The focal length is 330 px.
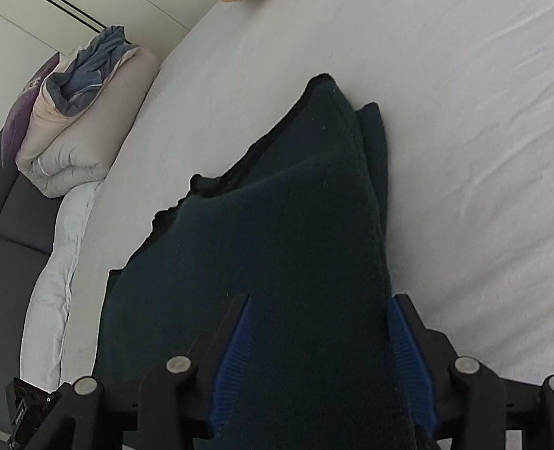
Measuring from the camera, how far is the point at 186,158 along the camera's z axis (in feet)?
1.674

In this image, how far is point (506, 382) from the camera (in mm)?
65

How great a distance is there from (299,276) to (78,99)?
1.260 meters

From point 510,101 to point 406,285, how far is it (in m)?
0.112

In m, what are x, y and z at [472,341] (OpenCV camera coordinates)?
(0.077, 0.048, 0.110)

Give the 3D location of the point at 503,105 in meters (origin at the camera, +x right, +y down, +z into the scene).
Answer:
(0.117, -0.063, 0.136)

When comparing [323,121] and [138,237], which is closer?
[323,121]

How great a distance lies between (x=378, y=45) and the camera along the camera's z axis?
0.238m

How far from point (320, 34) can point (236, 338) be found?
1.129 feet

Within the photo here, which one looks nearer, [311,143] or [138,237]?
[311,143]

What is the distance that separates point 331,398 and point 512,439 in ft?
0.269

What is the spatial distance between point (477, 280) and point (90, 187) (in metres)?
1.385

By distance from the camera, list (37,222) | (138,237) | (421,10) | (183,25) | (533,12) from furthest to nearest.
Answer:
(183,25)
(37,222)
(138,237)
(421,10)
(533,12)

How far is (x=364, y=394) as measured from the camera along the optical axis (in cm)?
12.5

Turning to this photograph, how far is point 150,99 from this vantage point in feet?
3.809

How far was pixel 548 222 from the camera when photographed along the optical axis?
0.102 metres

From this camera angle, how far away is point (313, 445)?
131 mm

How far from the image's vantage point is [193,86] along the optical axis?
2.279 feet

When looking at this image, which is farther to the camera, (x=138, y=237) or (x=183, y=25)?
(x=183, y=25)

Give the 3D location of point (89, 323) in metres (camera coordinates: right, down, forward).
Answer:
(-0.449, 0.232, 0.669)

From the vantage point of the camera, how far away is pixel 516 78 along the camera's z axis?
0.436 ft

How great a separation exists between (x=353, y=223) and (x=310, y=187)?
0.128 feet

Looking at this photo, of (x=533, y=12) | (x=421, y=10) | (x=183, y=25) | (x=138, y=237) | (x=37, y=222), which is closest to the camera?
(x=533, y=12)
